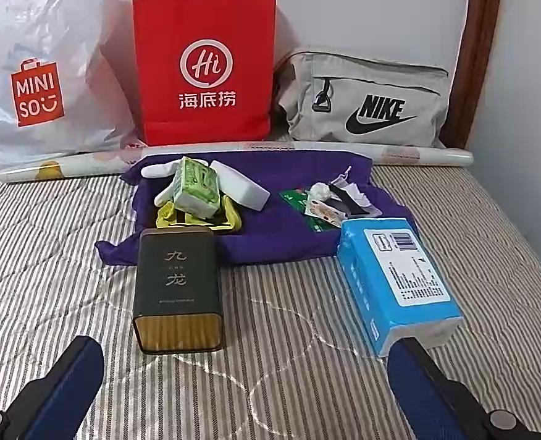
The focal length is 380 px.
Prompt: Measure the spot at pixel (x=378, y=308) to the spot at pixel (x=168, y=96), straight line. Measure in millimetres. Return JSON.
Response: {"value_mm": 477}

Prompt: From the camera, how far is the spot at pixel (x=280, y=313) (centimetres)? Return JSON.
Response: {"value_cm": 40.1}

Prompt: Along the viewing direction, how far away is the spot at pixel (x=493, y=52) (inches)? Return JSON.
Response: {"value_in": 28.1}

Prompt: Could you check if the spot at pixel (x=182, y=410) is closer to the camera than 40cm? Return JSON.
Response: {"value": true}

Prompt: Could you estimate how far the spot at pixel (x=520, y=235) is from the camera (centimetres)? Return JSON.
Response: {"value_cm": 56.6}

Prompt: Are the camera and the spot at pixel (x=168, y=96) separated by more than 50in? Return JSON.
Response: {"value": false}

